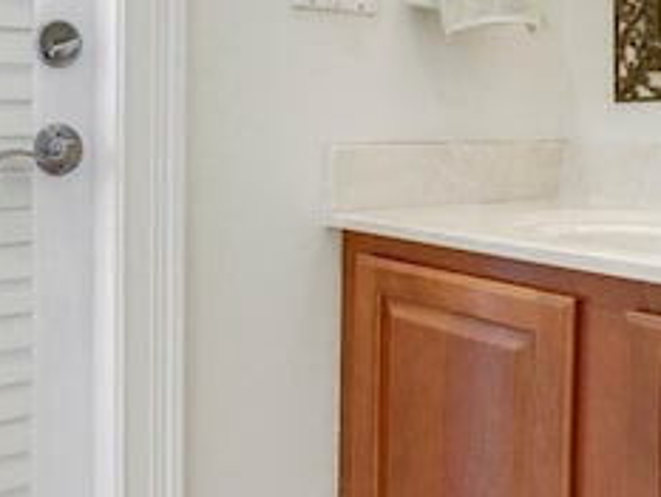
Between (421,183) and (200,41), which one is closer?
(200,41)

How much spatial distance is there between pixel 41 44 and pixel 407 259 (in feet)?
1.96

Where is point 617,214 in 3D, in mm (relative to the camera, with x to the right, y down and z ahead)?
(480, -68, 1455)

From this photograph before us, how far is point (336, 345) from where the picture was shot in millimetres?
1343

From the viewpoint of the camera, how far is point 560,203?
1.58 metres

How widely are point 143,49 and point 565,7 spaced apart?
3.00 ft

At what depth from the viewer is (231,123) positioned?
117cm

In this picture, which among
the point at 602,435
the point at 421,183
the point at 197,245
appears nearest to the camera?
the point at 602,435

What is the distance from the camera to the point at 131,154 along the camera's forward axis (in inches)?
41.8

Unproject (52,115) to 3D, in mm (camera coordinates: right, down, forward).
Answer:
(-379, -181, 1049)

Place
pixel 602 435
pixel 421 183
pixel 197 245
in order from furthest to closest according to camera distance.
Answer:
pixel 421 183 → pixel 197 245 → pixel 602 435

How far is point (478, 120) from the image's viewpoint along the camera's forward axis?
58.2 inches

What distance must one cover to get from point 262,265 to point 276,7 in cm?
39

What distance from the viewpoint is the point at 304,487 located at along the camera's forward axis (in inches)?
52.6

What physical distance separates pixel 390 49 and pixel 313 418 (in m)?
0.61

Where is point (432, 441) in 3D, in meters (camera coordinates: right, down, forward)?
(0.13, 0.26, 1.19)

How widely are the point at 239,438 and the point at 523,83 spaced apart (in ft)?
2.71

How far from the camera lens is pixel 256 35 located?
1180 mm

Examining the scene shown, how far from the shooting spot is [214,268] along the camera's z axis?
1189mm

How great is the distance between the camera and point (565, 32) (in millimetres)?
1592

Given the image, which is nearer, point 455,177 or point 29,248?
point 29,248

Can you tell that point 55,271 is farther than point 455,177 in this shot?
No

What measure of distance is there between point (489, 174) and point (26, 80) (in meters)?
0.84
